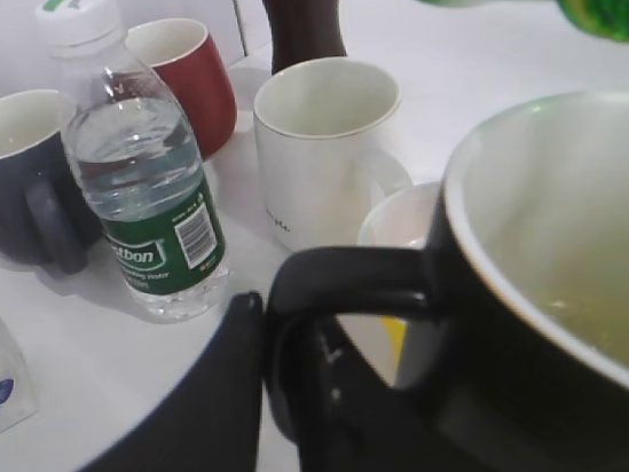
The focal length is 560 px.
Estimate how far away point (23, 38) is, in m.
0.403
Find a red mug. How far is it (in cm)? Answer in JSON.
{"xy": [185, 67], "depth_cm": 39.1}
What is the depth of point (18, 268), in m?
0.369
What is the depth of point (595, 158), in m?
0.125
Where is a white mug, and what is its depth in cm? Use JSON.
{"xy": [323, 148], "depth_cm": 27.8}
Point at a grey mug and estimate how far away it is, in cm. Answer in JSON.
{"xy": [7, 177], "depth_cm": 31.7}
